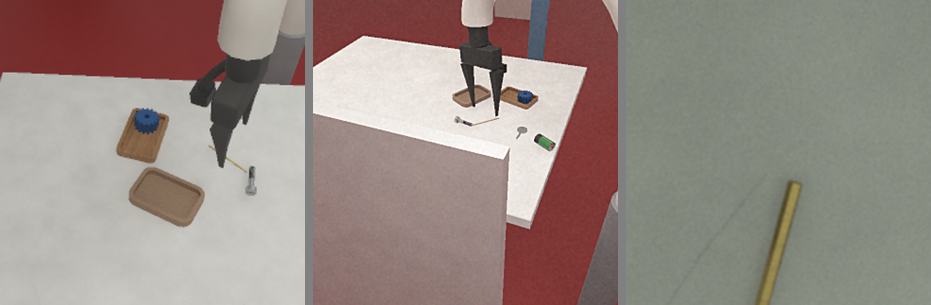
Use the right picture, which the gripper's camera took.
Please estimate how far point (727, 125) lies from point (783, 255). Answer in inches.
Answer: 1.3in
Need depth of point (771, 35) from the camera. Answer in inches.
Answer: 4.9in
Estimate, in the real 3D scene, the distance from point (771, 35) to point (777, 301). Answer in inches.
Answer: 2.4in
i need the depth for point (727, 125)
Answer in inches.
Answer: 4.9in
